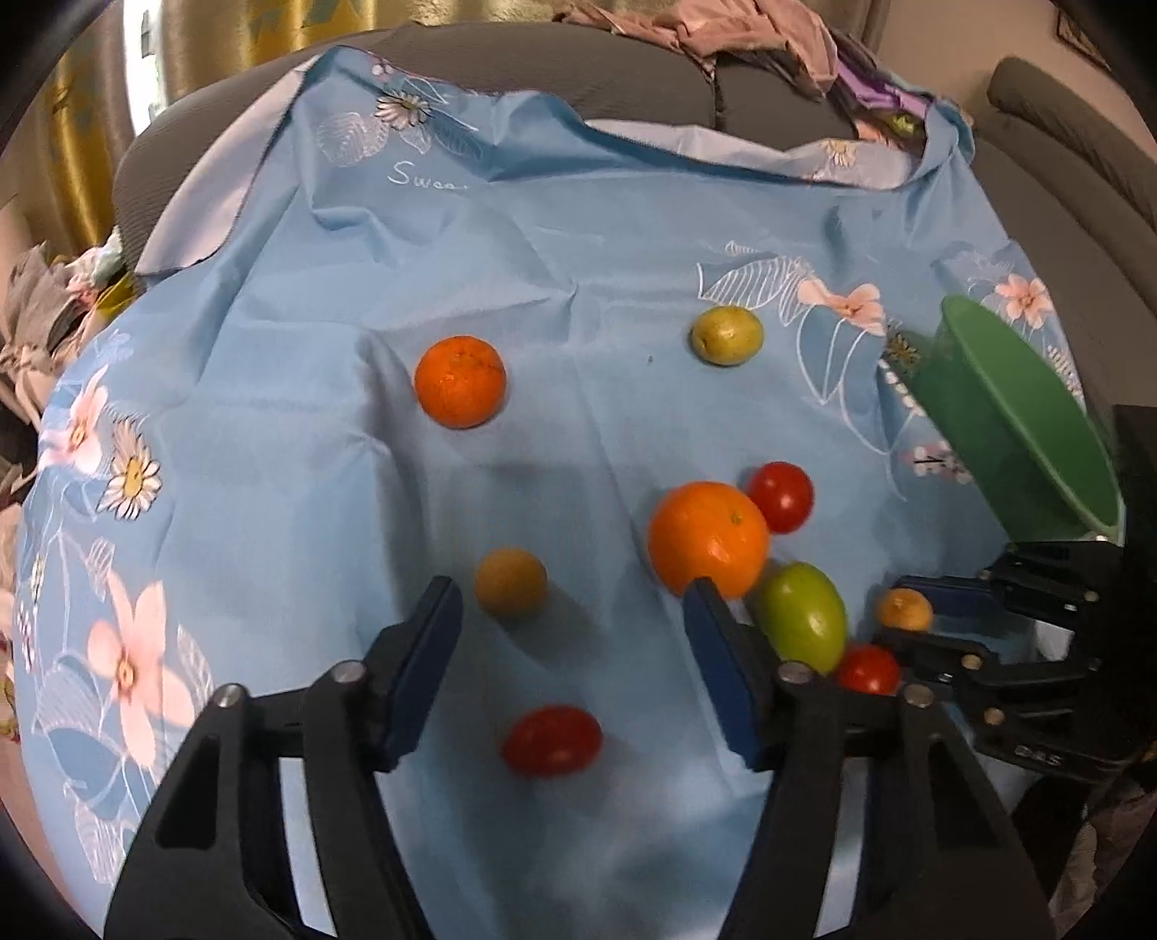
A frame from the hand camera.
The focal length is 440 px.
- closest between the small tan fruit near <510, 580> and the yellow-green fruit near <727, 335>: the small tan fruit
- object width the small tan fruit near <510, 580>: 2.5 cm
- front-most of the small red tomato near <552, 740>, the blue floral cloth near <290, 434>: the small red tomato
